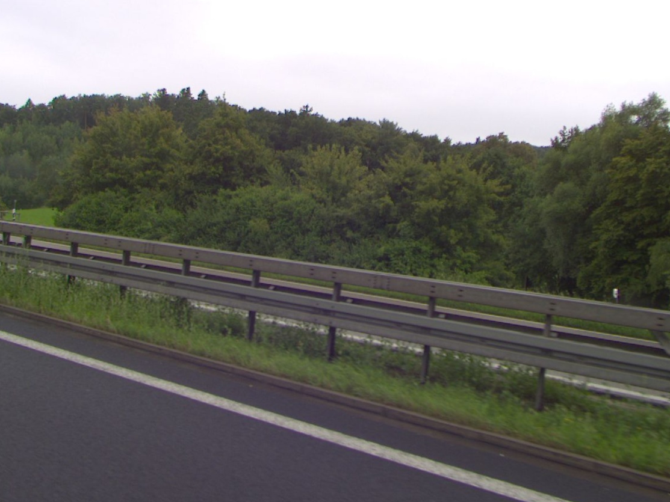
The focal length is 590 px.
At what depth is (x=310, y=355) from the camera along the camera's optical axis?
788 cm

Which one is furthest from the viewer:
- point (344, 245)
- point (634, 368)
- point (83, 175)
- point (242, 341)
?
point (83, 175)

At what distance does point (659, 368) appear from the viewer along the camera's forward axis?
5.85 meters

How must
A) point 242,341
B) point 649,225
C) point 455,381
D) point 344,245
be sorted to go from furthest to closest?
point 649,225 → point 344,245 → point 242,341 → point 455,381

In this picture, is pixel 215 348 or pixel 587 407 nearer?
pixel 587 407

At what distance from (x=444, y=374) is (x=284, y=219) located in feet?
70.6

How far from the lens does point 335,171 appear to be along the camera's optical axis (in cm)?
3070

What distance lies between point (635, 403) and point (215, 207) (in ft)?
86.7

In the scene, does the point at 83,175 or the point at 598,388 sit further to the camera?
the point at 83,175

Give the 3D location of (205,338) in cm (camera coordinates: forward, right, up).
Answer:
(787, -174, -114)

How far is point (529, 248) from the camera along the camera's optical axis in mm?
49430

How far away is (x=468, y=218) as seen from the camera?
26.7m

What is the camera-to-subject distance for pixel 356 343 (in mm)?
8340

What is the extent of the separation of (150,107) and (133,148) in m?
2.75

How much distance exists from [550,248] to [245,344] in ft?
142

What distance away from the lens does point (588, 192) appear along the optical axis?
4095cm

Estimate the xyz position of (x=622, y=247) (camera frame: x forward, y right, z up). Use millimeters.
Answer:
(36385, 17104, 204)

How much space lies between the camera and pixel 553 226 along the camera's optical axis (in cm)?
4095

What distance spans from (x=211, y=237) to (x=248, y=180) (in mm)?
4586

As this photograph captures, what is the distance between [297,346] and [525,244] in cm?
4615

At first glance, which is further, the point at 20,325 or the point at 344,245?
the point at 344,245

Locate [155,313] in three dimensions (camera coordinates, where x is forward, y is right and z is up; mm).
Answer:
(8585, -2648, -884)

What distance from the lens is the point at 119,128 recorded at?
37316 millimetres
